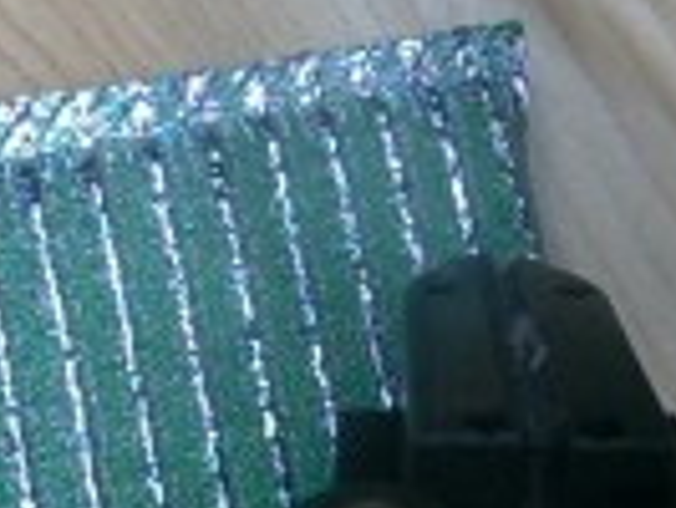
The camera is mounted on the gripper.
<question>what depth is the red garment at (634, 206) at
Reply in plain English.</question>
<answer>The camera can't see the red garment from here.</answer>
